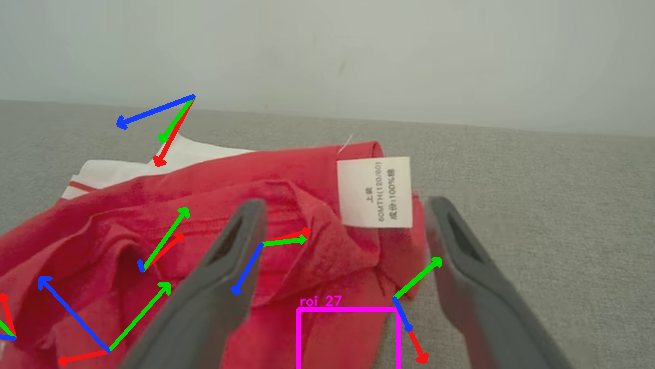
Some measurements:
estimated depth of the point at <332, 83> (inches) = 21
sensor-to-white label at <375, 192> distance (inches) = 6
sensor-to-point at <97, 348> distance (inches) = 6
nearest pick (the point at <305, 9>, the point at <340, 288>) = point at <340, 288>
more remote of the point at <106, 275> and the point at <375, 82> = point at <375, 82>
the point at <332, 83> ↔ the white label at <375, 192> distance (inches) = 16
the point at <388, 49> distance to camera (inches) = 19
